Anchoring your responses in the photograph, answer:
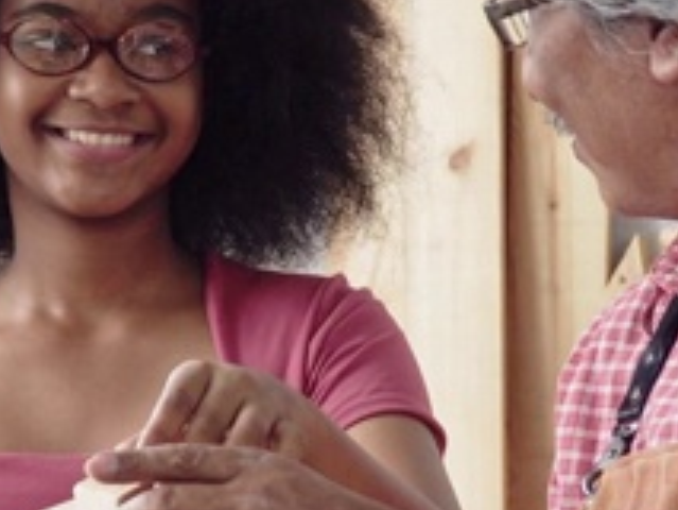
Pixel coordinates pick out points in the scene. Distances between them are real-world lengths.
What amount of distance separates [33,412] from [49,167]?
18cm

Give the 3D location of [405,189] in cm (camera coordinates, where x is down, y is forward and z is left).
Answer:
(-8, 320, -9)

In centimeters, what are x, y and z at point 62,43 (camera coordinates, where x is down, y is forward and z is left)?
(-16, 183, 20)

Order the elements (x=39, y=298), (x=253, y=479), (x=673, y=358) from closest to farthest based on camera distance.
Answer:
(x=253, y=479) → (x=673, y=358) → (x=39, y=298)

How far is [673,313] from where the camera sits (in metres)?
1.64

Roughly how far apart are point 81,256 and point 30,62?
0.16 meters

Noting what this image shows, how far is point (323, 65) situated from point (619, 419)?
1.88 ft

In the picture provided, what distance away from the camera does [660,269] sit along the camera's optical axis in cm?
163

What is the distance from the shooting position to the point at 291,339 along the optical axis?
6.13 ft

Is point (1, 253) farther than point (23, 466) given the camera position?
Yes

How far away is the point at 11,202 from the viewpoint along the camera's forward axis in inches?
79.7

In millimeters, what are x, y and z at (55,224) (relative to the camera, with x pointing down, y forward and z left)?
(-23, 1902, 217)

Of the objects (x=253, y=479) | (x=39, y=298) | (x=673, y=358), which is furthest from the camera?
(x=39, y=298)

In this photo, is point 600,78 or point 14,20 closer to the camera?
point 600,78

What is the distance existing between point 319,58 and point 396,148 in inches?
6.9

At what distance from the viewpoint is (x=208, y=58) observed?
2.02 metres

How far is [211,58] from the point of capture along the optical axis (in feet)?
6.67

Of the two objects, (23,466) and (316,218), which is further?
(316,218)

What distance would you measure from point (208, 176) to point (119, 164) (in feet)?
0.73

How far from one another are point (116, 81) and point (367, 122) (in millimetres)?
400

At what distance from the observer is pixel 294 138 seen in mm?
2094

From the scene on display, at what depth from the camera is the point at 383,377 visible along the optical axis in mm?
1839

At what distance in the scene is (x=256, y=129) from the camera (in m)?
2.07
